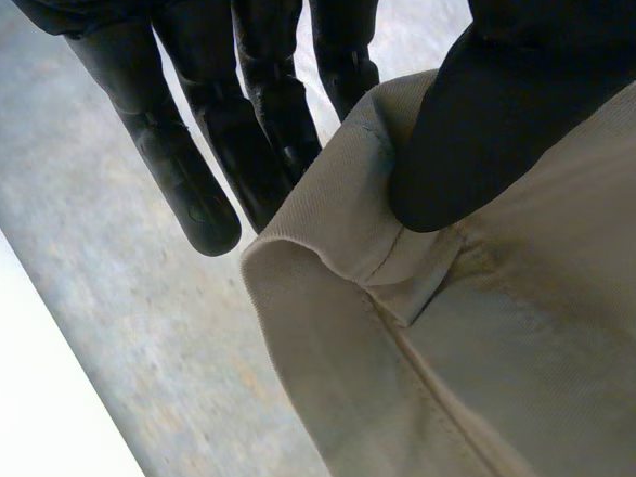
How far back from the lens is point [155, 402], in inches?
I'd say 28.6 in.
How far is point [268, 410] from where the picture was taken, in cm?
About 68.5 cm.
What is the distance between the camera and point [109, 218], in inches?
I'd estimate 33.8 in.
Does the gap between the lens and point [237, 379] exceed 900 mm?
No.
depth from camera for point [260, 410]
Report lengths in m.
Looks like 0.687 m.
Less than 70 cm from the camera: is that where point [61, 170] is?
No.
